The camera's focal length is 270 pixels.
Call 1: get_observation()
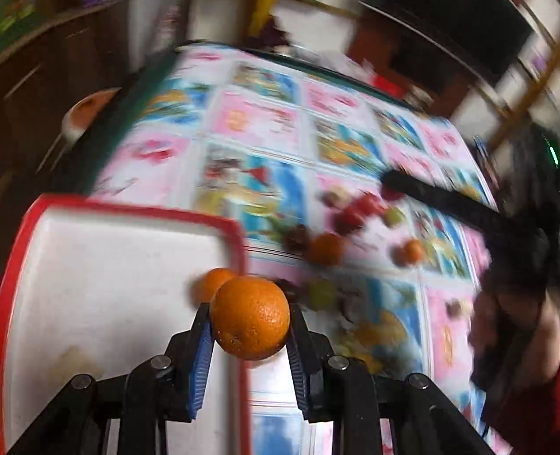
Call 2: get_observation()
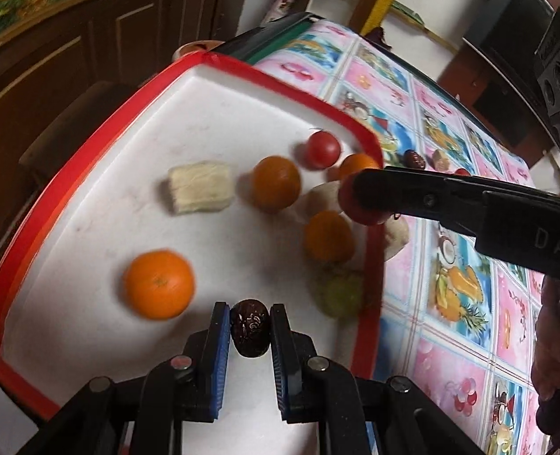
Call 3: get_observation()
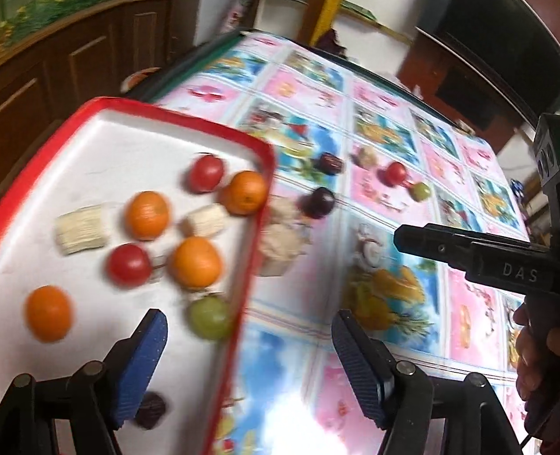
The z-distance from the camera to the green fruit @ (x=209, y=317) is 149mm.
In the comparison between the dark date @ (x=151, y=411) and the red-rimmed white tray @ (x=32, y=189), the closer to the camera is the dark date.
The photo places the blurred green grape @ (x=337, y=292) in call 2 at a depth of 153mm.
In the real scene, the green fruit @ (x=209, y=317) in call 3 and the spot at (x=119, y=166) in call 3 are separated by 159mm, point to point.
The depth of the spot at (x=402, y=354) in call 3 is 203mm.
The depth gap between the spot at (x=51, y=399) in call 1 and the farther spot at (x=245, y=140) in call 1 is 221mm.
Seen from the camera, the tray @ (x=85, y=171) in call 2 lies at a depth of 133mm.
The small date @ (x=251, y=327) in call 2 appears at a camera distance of 105mm.
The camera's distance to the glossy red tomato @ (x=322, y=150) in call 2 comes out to 204mm.
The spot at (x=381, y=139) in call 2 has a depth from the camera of 299mm.
